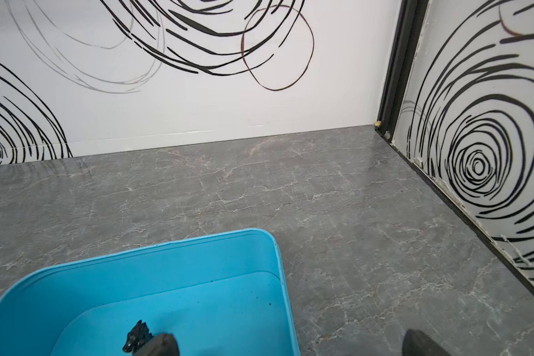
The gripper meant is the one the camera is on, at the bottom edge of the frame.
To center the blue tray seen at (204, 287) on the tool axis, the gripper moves 7 cm to the left and 7 cm down.
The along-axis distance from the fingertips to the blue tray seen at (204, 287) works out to 10 cm.
